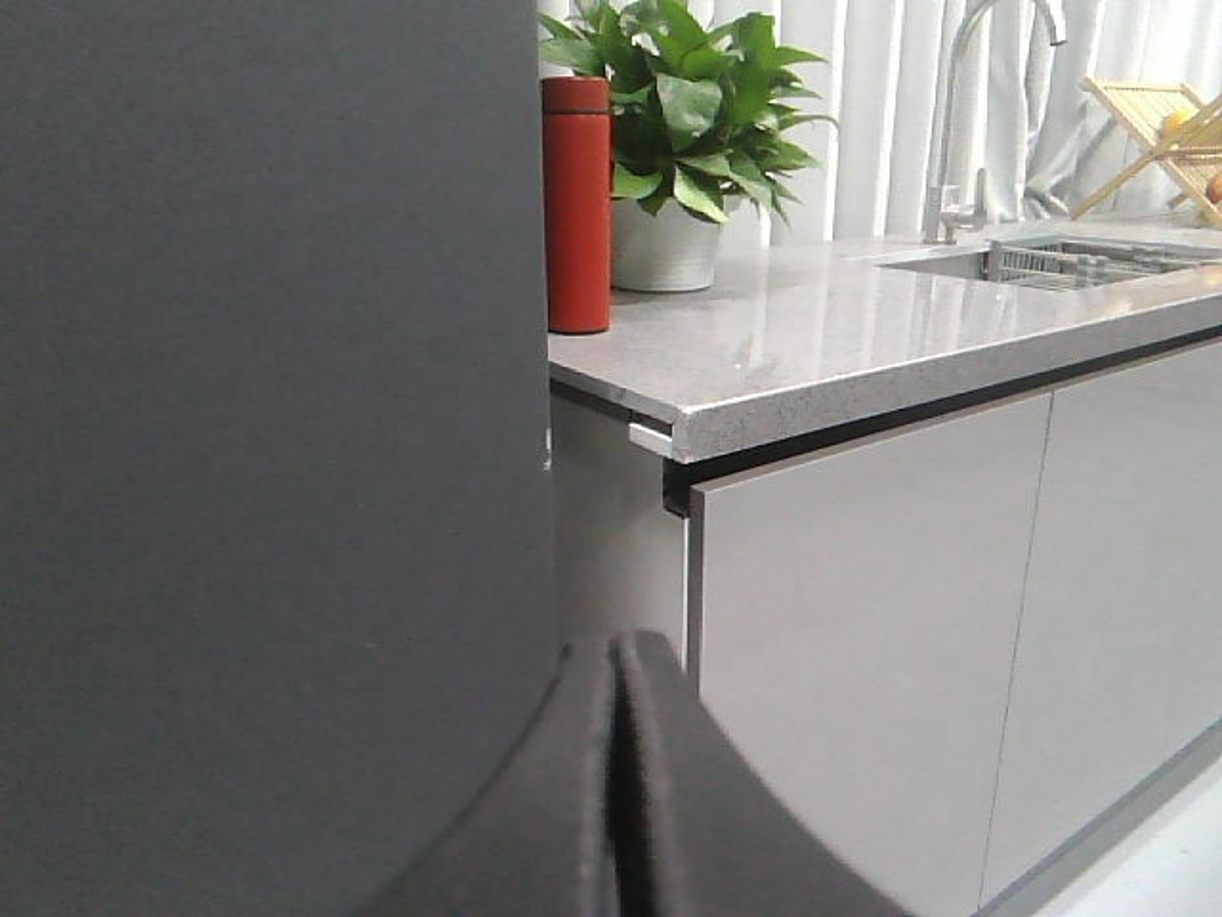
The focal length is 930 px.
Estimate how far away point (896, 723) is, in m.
0.969
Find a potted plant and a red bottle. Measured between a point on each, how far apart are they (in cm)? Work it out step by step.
Potted plant: at (678, 134), depth ≈ 102.3 cm
Red bottle: at (577, 201), depth ≈ 88.9 cm
Difference in the image plane ≈ 14.9 cm
Depth difference = 102.3 - 88.9 = 13.4 cm
Total distance = sqrt(difference in the image plane^2 + depth difference^2) = sqrt(14.9^2 + 13.4^2) = 20.0 cm
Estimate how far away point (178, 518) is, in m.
0.402
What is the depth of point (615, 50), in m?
1.109
